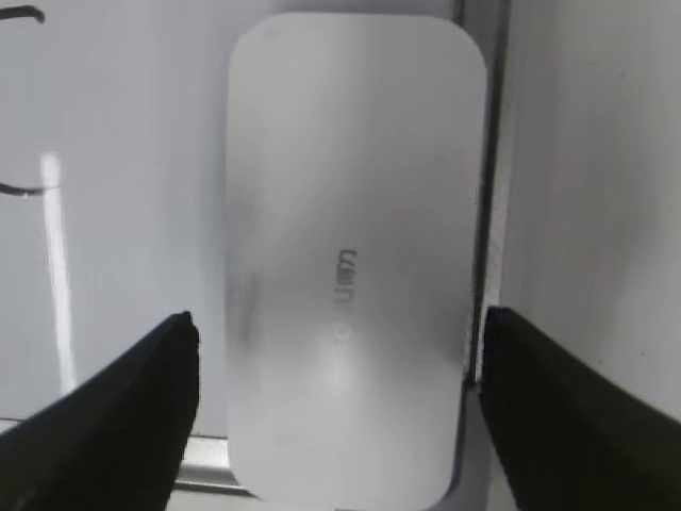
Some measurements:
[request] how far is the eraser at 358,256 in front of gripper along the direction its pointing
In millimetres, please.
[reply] Looks like 13 mm.
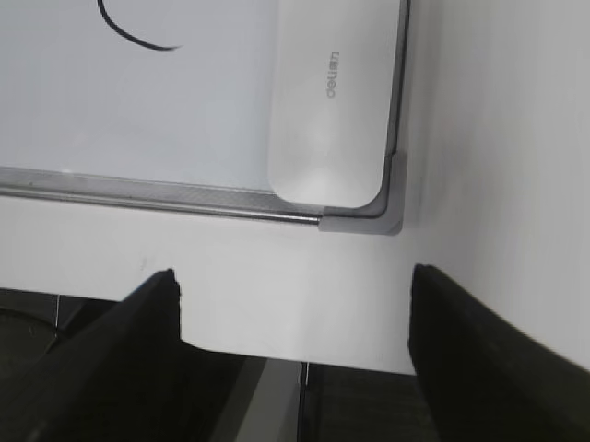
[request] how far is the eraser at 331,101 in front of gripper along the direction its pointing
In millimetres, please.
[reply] Looks like 136 mm.
